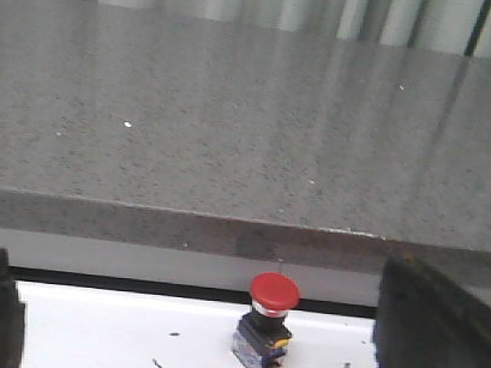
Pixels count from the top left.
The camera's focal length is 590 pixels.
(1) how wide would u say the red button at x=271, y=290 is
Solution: 3.7 cm
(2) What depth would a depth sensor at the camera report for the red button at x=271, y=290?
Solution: 45.1 cm
